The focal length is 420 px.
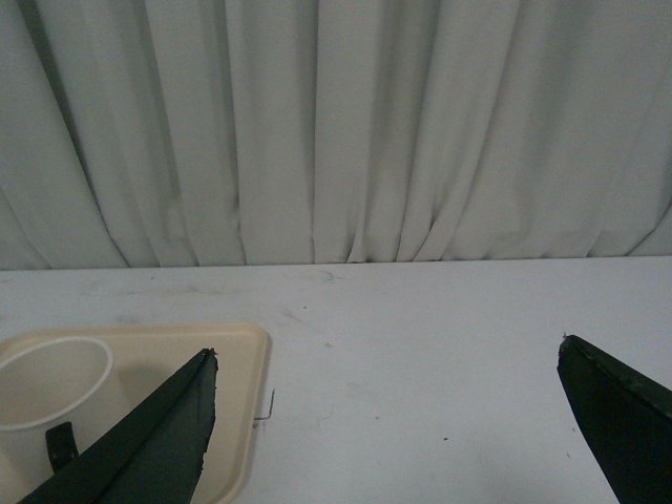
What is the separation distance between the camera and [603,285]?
1.895 feet

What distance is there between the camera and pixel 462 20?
42.3 cm

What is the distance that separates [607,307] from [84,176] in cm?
69.2

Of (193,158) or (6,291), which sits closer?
(193,158)

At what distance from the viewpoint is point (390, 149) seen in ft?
1.71

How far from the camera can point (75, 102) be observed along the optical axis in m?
0.48

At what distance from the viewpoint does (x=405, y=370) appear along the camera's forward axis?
446mm

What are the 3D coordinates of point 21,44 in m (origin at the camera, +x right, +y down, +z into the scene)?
(-0.331, -0.223, 0.436)

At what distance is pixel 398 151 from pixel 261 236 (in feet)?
0.71

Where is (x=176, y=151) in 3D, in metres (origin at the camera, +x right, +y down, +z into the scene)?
(-0.188, -0.124, 0.490)

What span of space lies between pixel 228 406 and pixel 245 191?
10.30 inches

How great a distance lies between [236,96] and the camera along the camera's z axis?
1.493 feet

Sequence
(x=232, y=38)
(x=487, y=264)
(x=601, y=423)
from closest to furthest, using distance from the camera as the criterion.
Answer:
(x=601, y=423), (x=232, y=38), (x=487, y=264)

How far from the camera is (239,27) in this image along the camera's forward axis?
1.381 ft

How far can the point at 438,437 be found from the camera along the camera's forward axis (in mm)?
376

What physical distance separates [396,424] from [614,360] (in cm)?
33.2

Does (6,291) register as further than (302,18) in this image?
Yes

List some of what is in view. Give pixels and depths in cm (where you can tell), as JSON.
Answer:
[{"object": "plate", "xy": [236, 399], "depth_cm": 41.0}, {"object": "mug", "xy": [47, 383]}]
